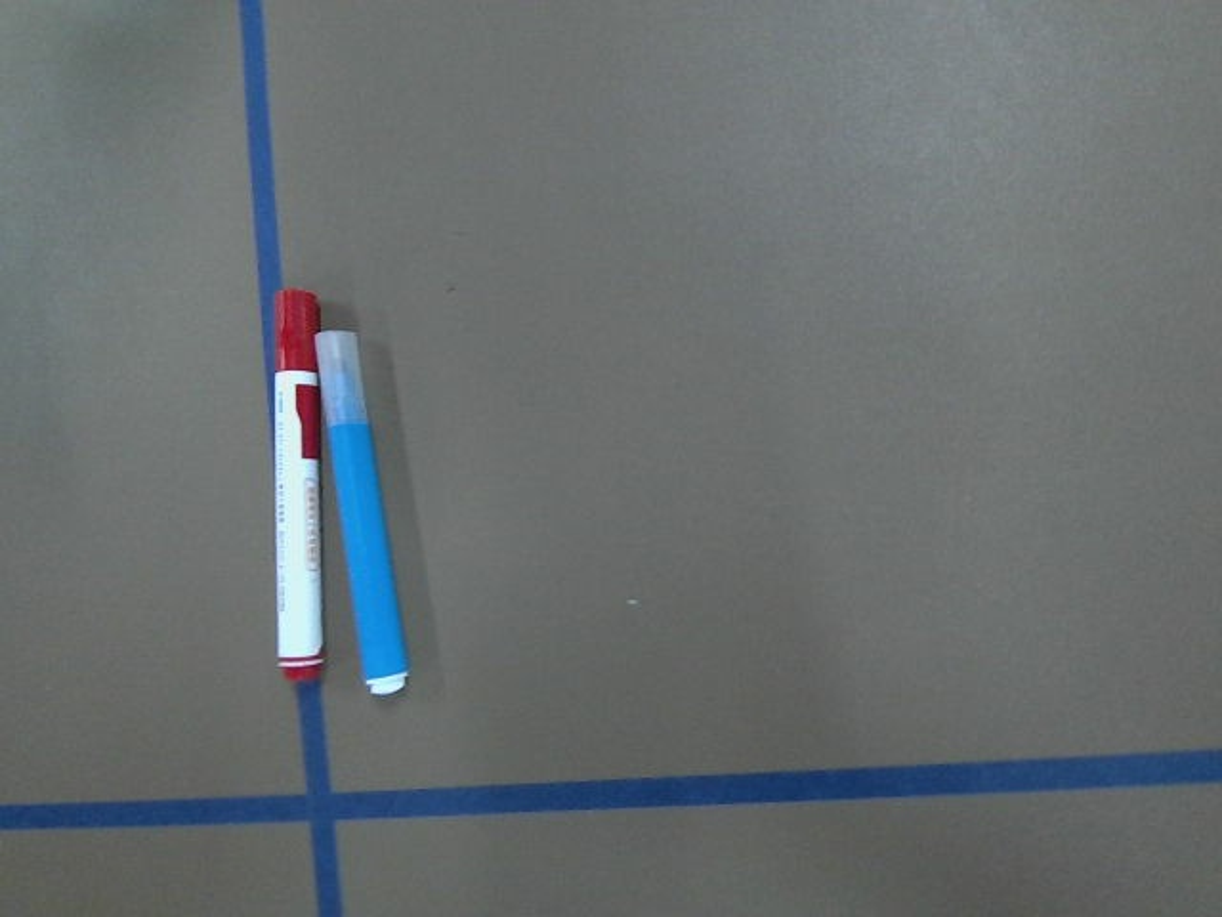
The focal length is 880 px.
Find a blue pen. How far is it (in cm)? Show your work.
Position in the image: (358, 491)
Opposite edges: (331, 331), (389, 693)
Size in pixels = √((389 − 331)² + (693 − 331)²) = 367 px
Actual size ≈ 13.3 cm
Distance = focal length × actual size ÷ size in pixels = 880 × 13.3 ÷ 367 = 31.9 cm
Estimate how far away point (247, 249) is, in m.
0.35
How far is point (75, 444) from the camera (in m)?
0.36
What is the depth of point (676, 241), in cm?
31.1
